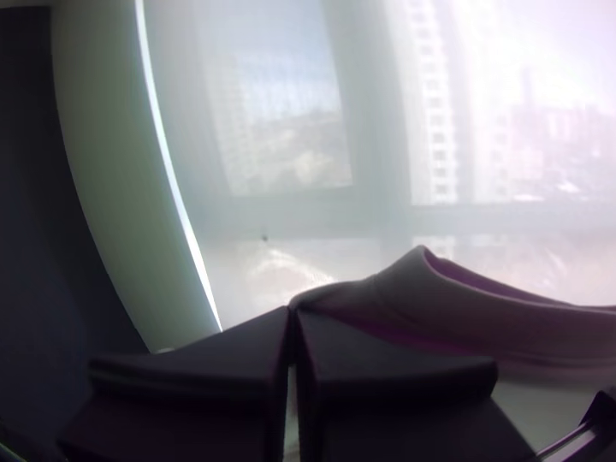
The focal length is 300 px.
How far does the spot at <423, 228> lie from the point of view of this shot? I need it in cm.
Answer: About 66.8 cm.
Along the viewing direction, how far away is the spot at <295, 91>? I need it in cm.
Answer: About 61.7 cm.
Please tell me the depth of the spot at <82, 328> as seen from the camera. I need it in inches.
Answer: About 33.3 in.
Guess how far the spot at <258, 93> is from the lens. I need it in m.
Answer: About 0.639 m.
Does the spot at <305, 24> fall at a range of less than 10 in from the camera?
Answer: No.
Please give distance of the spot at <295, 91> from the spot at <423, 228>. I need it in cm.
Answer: About 43.7 cm.
